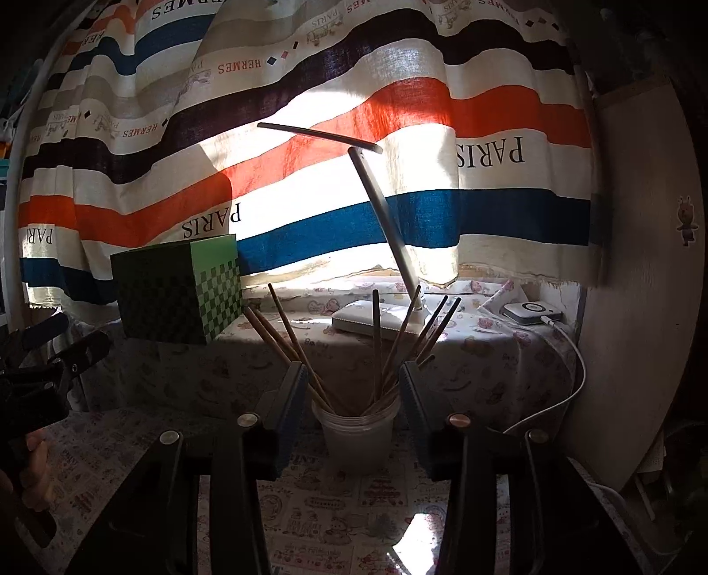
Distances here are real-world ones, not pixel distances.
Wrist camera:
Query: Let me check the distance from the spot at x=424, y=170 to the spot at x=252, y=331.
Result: 301 mm
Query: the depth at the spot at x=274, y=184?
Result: 402 mm
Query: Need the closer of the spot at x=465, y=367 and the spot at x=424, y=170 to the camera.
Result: The spot at x=424, y=170
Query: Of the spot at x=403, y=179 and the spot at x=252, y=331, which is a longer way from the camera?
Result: The spot at x=252, y=331
